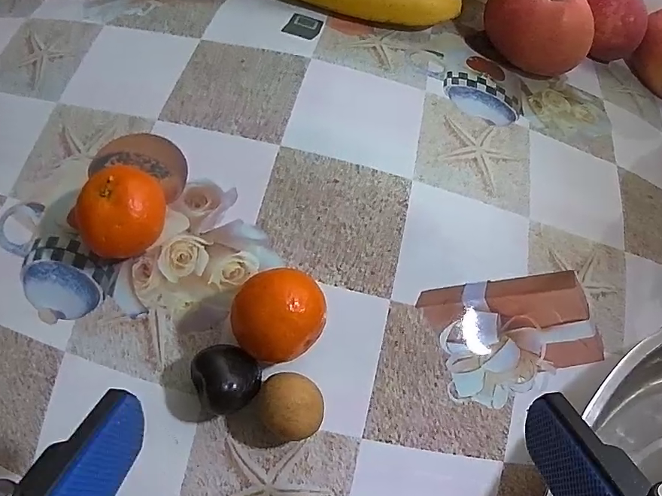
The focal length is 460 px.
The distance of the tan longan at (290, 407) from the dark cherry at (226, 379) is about 25 mm.
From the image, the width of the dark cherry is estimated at 26 mm.
